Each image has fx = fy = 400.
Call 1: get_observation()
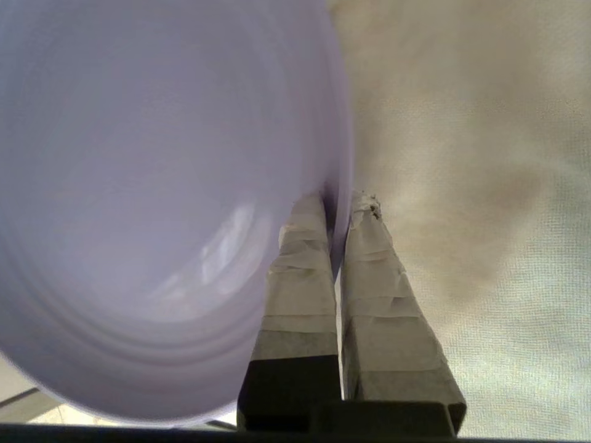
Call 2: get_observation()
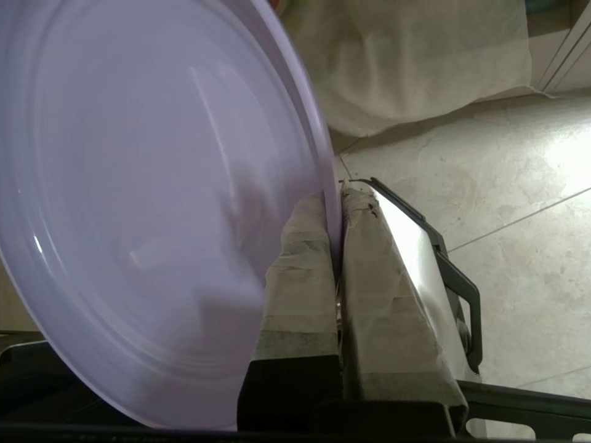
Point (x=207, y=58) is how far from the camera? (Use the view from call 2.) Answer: Somewhere near 149 millimeters.
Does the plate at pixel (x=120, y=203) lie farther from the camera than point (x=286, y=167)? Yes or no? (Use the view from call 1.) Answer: Yes
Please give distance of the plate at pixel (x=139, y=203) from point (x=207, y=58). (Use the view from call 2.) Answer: I'd say 82 millimeters.
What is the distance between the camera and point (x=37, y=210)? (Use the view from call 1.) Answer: 197 millimeters from the camera.
